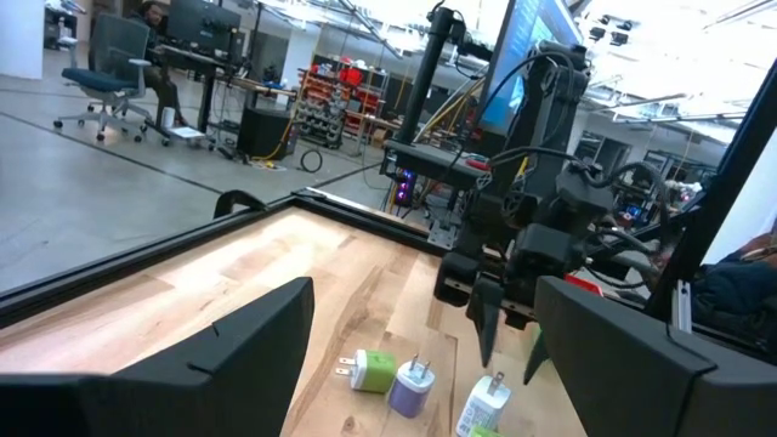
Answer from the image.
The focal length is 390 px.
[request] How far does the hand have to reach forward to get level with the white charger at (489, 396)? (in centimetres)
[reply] about 15.9 centimetres
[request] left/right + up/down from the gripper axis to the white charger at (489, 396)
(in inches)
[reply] right: 2.8 inches, then down: 7.5 inches
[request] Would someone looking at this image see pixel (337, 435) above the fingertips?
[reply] no
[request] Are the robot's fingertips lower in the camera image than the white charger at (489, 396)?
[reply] no
